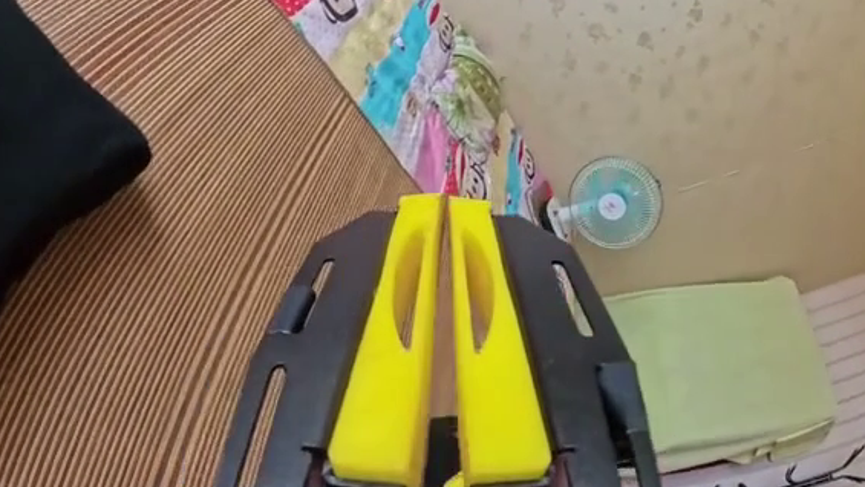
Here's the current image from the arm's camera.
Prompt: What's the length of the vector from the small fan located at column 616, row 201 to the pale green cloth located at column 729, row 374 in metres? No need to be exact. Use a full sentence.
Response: Measured in 3D, the distance from the small fan located at column 616, row 201 to the pale green cloth located at column 729, row 374 is 1.2 metres.

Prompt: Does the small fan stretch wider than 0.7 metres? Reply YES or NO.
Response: NO.

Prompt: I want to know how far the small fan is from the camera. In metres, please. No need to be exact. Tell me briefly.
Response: The small fan sits 1.6 metres from the camera.

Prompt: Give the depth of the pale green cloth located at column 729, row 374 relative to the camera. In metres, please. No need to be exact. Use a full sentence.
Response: The pale green cloth located at column 729, row 374 sits 1.8 metres from the camera.

